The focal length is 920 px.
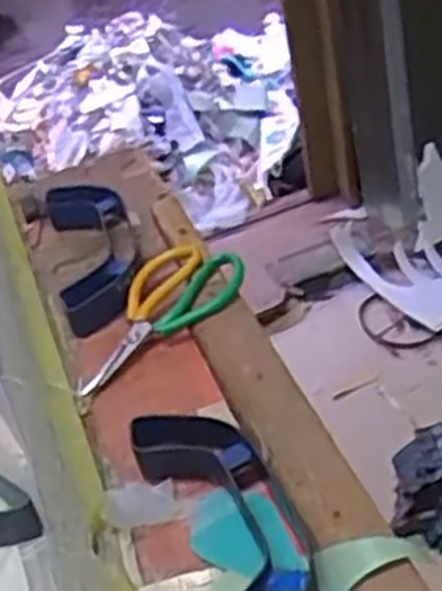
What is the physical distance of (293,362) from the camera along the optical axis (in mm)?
2140

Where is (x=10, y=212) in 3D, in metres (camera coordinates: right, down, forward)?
(-0.243, -0.096, 1.054)

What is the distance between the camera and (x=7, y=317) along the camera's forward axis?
846 mm

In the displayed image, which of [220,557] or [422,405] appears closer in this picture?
[220,557]

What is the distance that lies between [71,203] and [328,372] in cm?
121.6

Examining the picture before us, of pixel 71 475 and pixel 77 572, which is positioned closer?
pixel 77 572

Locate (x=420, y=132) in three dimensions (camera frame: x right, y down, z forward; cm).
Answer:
(50.8, -41.4, 238.7)

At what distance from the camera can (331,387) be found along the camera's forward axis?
2.090 m

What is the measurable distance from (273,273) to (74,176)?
1402mm

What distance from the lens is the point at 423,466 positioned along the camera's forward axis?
176.3 cm

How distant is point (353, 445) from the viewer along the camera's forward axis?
1931 millimetres

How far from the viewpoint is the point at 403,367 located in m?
2.124

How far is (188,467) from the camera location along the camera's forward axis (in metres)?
0.676

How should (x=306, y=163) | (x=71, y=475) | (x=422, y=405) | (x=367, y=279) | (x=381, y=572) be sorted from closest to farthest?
(x=381, y=572) → (x=71, y=475) → (x=422, y=405) → (x=367, y=279) → (x=306, y=163)

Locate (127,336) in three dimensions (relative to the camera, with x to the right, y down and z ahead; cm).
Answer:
(-8.3, 3.7, 81.8)

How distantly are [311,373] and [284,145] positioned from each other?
3.050ft

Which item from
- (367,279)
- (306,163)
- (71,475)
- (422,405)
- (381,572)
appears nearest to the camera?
(381,572)

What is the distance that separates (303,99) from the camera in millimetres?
2729

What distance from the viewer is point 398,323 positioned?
7.313 feet

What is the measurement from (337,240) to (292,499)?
1.882m

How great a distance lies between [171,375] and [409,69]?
5.540ft

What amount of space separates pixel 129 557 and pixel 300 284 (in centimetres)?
178.8
